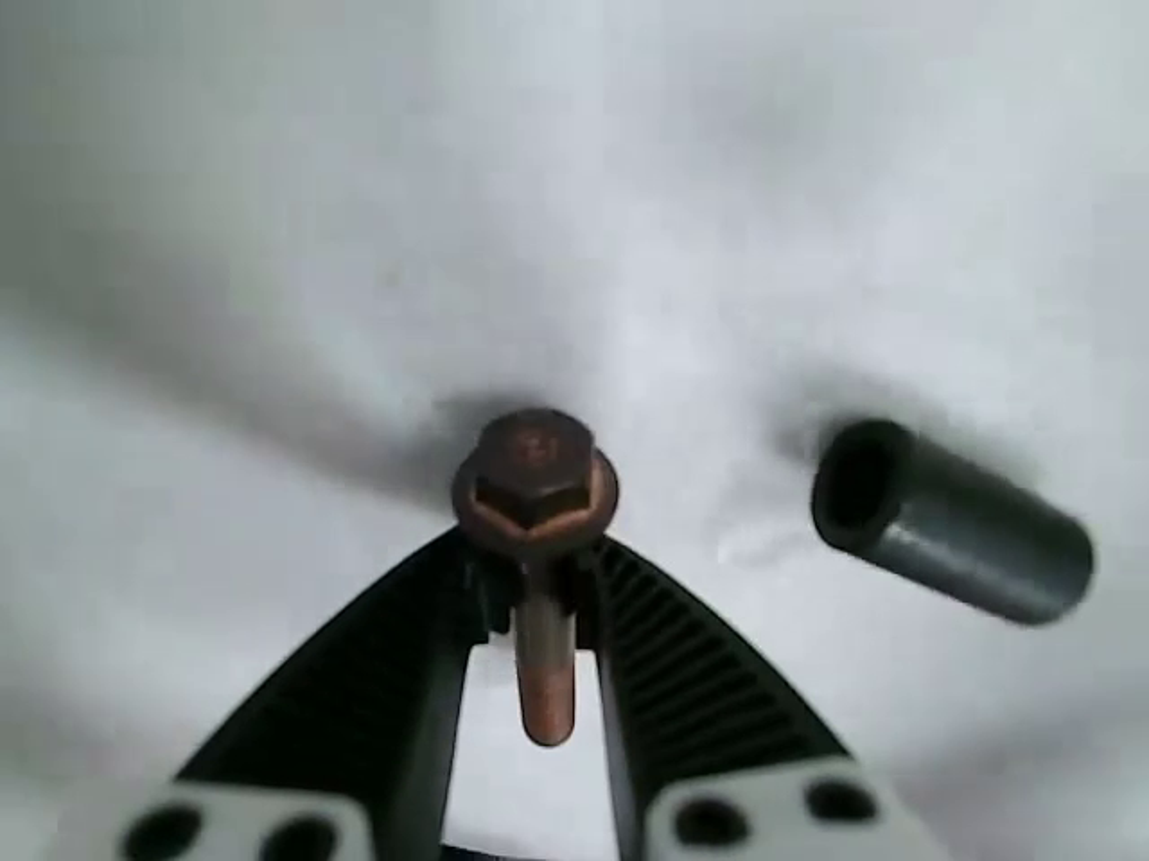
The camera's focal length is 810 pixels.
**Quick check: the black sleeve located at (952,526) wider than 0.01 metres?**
Yes.

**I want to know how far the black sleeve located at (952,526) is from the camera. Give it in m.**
0.125 metres.

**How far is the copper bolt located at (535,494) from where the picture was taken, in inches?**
4.3 inches.

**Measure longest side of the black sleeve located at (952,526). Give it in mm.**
52 millimetres.

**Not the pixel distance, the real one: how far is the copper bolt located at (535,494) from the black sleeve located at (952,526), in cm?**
6.5 centimetres.

